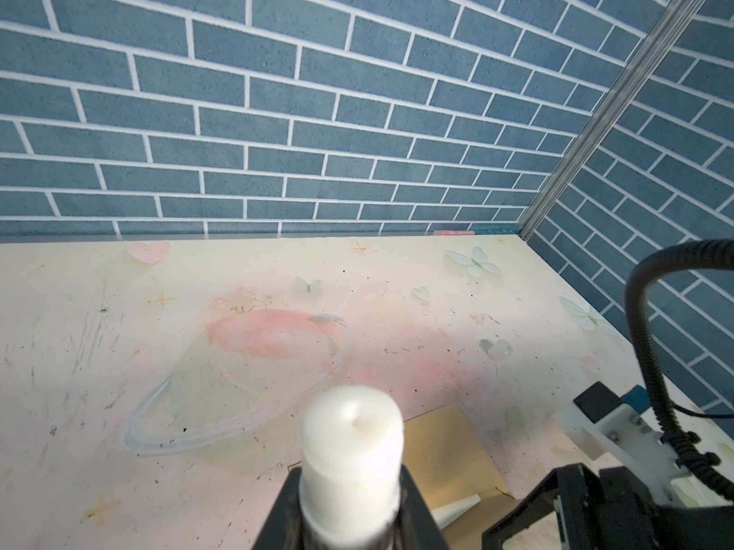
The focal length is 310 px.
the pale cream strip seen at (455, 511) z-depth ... 30.1 centimetres
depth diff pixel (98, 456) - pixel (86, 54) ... -8.7 centimetres
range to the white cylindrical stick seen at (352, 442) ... 6.1 centimetres
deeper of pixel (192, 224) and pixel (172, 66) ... Pixel (192, 224)
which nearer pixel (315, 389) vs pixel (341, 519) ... Pixel (341, 519)
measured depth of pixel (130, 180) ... 42.1 centimetres
